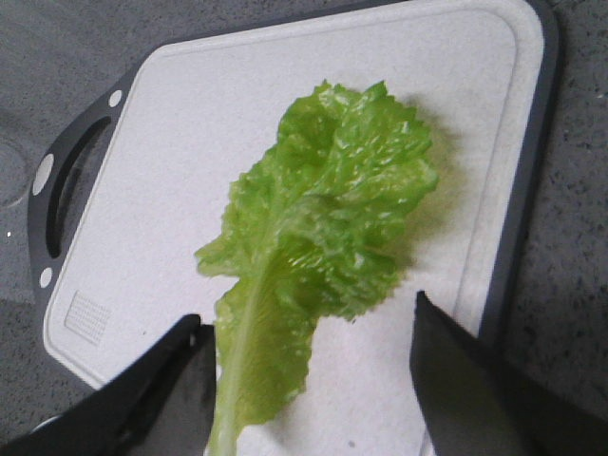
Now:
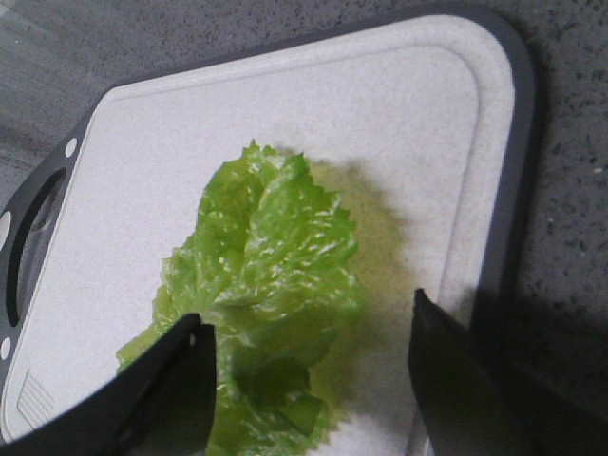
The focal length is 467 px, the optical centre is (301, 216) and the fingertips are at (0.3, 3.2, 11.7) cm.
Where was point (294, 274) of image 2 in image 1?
[373, 170]
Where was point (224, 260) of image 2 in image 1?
[302, 172]
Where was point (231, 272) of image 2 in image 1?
[308, 180]
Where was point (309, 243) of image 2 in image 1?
[387, 147]
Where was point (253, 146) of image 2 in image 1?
[324, 85]
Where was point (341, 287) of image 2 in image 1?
[416, 173]
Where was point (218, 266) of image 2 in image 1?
[296, 176]
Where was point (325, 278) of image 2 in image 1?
[402, 168]
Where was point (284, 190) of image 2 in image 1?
[368, 108]
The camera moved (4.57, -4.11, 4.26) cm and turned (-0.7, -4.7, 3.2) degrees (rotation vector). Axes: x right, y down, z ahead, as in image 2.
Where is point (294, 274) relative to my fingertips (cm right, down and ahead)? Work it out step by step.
Match in image 1: (373, 170)
Lens distortion: small
Without the rotation = (373, 170) rotated by (0.7, 4.7, -3.2) degrees = (410, 158)
Shift in x = 410 - 294 = 116 px
Pixels from centre = 410 - 301 = 109 px
Depth = (focal length · move right - pixels from centre · move ahead) / shift = (467 · 4.57 - 109 · 4.26) / 116 = (2134.19 - 464.34) / 116 = 1669.85 / 116 = 14.4 cm
Right of the camera = (x - centre x) · depth / focal length = (294 - 301) · 14.4 / 467 = -0.2 cm
Down from the camera = (y - centre y) · depth / focal length = (274 - 216) · 14.4 / 467 = 1.8 cm
From the fingertips = (right, down, depth) - fingertips = (-0.2, 1.8, 14.4) - (0.3, 3.2, 11.7) = (-0.5, -1.4, 2.7) cm
If I closed now, would that point be between the fingertips? no
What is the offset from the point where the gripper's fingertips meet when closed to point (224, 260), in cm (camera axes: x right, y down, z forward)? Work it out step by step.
Match in image 1: (302, 172)
Lens distortion: small
Without the rotation = (302, 172) rotated by (0.7, 4.7, -3.2) degrees = (338, 165)
Shift in x = 338 - 224 = 114 px
Pixels from centre = 338 - 301 = 37 px
Depth = (focal length · move right - pixels from centre · move ahead) / shift = (467 · 4.57 - 37 · 4.26) / 114 = (2134.19 - 157.62) / 114 = 1976.57 / 114 = 17.3 cm
Right of the camera = (x - centre x) · depth / focal length = (224 - 301) · 17.3 / 467 = -2.9 cm
Down from the camera = (y - centre y) · depth / focal length = (260 - 216) · 17.3 / 467 = 1.6 cm
From the fingertips = (right, down, depth) - fingertips = (-2.9, 1.6, 17.3) - (0.3, 3.2, 11.7) = (-3.2, -1.6, 5.6) cm
If I closed now, would that point be between the fingertips? no
